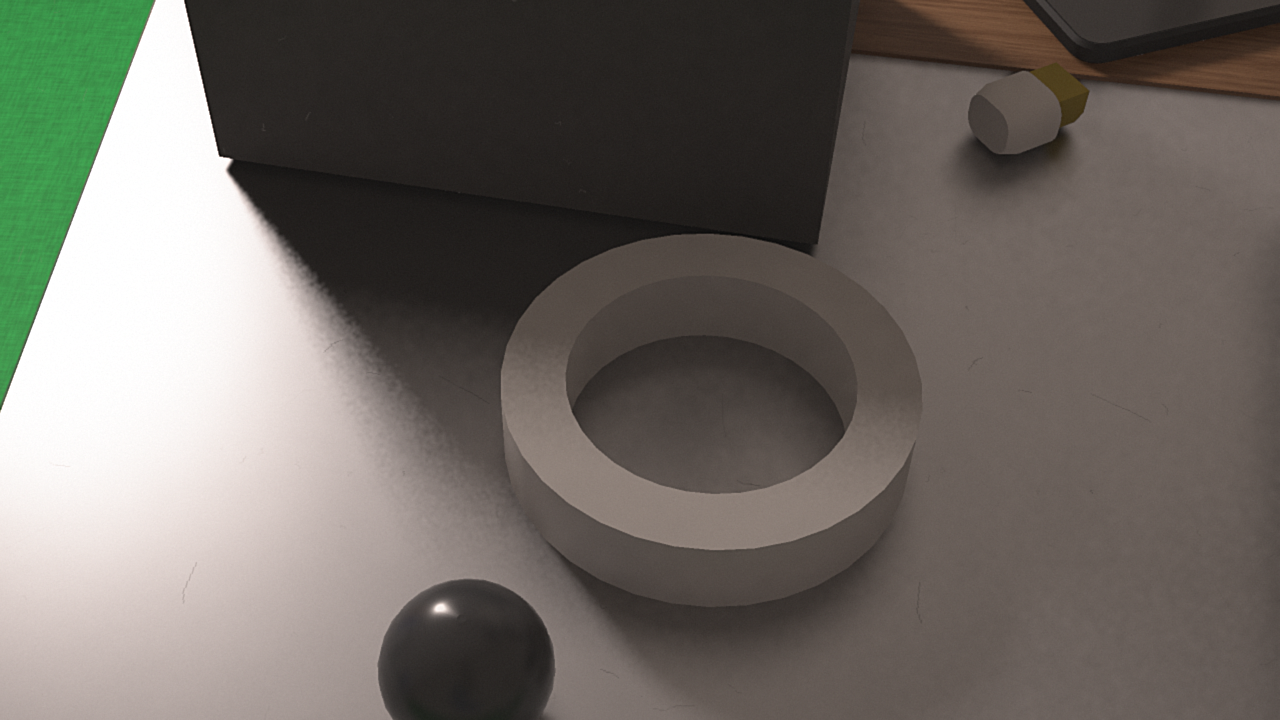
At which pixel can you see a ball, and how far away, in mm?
(466, 656), 345 mm

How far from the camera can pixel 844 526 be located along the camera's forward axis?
0.392m

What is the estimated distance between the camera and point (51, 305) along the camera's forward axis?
0.465 m

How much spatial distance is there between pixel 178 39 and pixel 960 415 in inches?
11.67

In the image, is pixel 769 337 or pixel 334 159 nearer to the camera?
pixel 769 337

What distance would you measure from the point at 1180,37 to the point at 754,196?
0.181m

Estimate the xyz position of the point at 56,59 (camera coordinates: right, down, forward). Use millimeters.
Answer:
(-585, -301, 1615)

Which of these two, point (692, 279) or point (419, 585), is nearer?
point (419, 585)

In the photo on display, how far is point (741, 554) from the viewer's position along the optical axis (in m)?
0.384

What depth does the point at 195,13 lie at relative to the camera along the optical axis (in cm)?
46.6

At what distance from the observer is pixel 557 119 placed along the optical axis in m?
0.469

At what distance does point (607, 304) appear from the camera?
0.436m

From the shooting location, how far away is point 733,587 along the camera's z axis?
0.394m

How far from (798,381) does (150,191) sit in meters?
0.210

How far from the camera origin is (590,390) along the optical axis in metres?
0.447

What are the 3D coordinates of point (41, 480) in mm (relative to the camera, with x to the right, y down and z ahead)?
(-157, 32, 422)

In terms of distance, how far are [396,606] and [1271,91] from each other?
343mm
